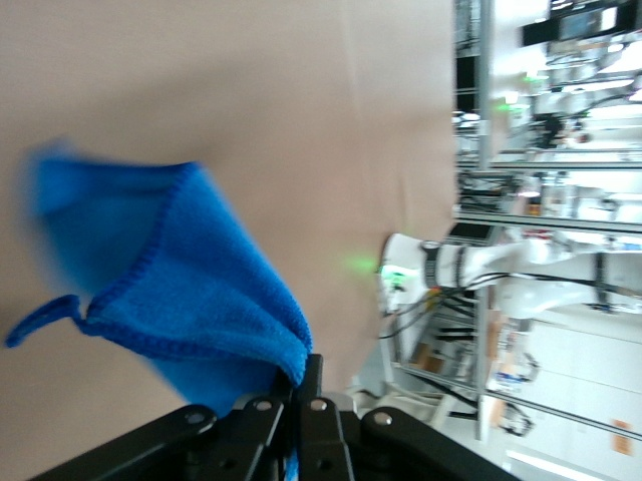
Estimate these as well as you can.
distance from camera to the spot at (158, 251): 205 millimeters
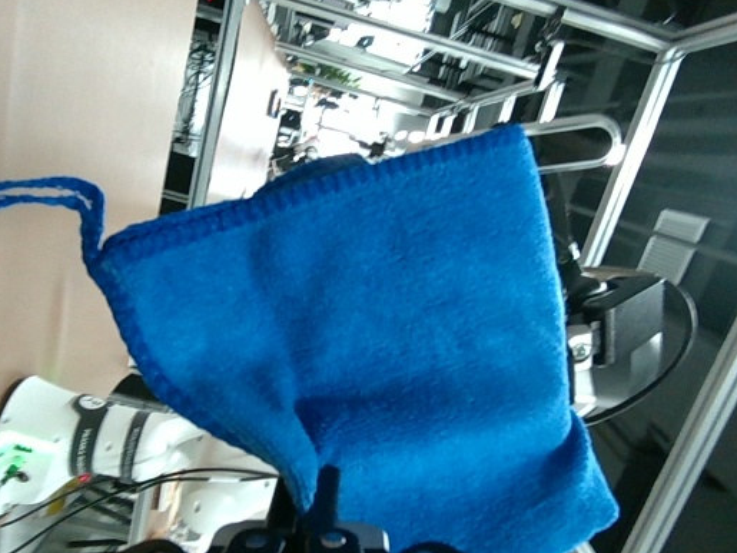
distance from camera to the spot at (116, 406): 866 millimeters
